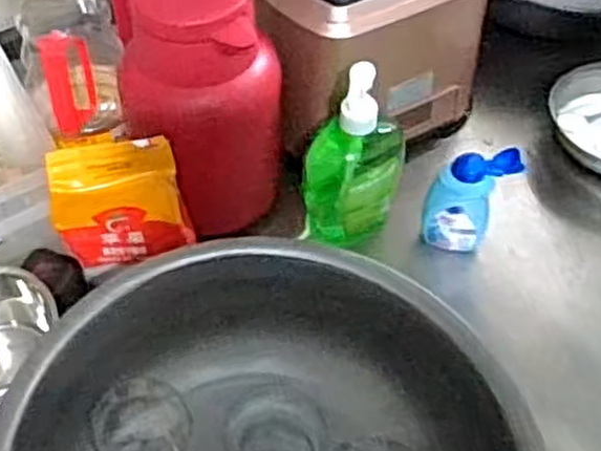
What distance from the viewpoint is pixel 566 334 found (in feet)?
2.400

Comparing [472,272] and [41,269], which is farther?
[472,272]

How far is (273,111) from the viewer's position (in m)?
0.686

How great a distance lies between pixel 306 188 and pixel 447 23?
0.213 meters

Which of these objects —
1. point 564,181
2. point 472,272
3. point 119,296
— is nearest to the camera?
point 119,296

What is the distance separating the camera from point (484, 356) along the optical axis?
579 mm

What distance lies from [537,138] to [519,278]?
182 millimetres

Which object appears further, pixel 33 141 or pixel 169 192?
pixel 33 141

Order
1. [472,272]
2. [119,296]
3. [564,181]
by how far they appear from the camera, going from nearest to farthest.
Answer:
[119,296] → [472,272] → [564,181]

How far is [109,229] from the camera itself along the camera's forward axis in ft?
2.165

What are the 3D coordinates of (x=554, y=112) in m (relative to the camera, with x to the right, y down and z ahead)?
(0.249, -0.114, 0.833)

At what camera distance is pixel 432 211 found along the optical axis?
72.9 centimetres

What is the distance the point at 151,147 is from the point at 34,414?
21.8 centimetres

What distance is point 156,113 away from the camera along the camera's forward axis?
67.7 cm

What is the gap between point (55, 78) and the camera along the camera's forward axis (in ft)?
2.177

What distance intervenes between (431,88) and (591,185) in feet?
0.662

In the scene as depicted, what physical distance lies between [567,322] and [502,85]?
260mm

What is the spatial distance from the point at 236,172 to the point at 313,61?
13.4cm

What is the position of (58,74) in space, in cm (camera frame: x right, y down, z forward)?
(-21.0, -13.0, 66.2)

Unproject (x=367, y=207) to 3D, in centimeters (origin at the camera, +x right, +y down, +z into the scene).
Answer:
(5.8, -1.7, 73.2)

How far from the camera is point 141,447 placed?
630 millimetres

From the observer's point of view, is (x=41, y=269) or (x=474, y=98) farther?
(x=474, y=98)

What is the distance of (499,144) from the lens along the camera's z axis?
85.9 cm
